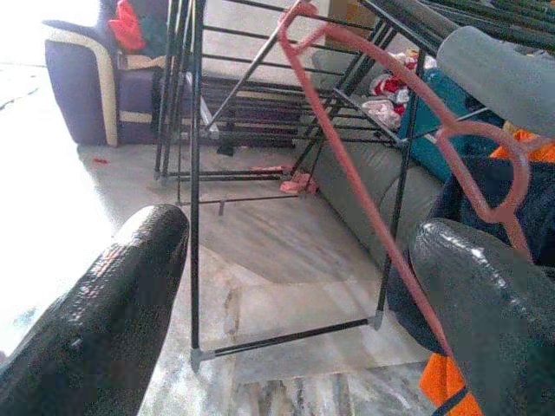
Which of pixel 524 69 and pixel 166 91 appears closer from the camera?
pixel 524 69

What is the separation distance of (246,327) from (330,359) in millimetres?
235

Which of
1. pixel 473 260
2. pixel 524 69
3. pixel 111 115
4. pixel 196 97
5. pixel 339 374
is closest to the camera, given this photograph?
pixel 473 260

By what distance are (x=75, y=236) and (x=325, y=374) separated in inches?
32.37

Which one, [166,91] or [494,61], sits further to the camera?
[166,91]

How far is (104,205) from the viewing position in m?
1.192

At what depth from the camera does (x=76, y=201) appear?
1.183 metres

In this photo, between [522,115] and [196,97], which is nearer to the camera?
[522,115]

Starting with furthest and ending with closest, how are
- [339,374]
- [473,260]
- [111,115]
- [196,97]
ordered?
[111,115]
[339,374]
[196,97]
[473,260]

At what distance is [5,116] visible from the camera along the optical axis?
148.9 centimetres

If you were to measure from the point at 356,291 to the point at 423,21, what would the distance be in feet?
3.292

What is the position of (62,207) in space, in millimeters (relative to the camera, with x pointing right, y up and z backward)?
(-715, 0, -1146)

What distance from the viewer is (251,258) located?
44.78 inches

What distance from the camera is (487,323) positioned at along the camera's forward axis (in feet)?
0.230

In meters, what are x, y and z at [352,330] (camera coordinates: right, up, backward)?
(0.202, -0.350, -1.006)

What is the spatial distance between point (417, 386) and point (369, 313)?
22.6cm

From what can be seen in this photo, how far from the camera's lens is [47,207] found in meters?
1.133

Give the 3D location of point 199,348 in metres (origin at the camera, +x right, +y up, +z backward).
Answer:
(-0.187, -0.321, -0.803)

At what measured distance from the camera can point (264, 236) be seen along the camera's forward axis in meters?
1.230

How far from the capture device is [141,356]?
0.232 ft

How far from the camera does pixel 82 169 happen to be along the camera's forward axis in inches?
52.10

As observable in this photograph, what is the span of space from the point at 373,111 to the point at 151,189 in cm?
85.5

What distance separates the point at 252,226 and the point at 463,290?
3.902 feet
